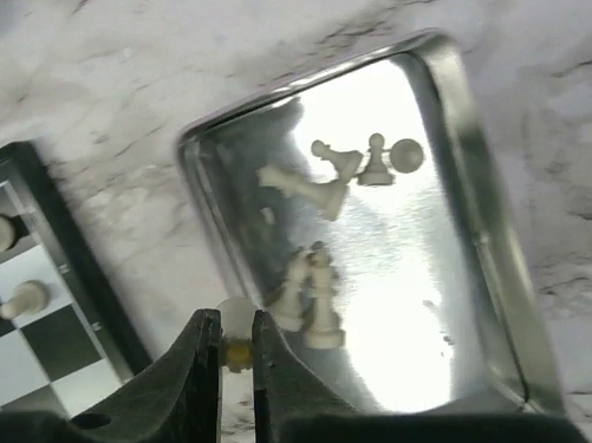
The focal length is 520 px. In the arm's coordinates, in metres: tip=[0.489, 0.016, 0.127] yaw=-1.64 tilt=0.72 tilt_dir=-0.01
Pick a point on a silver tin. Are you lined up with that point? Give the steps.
Silver tin: at (474, 206)
Spot straight below the gripper: (259, 261)
Gap right in the image ≈ 0.101 m
Gap up in the image ≈ 0.028 m
Image right, in the arm's axes = (cos(yaw), sin(yaw)) = (cos(-1.64), sin(-1.64)) = (-0.069, -0.998)
Image up, in the arm's axes = (-sin(yaw), cos(yaw)) = (0.998, -0.069)
Move = gap right × image right + gap up × image up = 0.101 × (-0.069, -0.998) + 0.028 × (0.998, -0.069) = (0.021, -0.103) m
Goal = tip + move = (0.489, 0.016) + (0.021, -0.103) = (0.510, -0.087) m
Distance to move = √(0.021² + (-0.103)²) = 0.105 m
Lined up (within 0.02 m)? 0.105 ≥ 0.02, so no
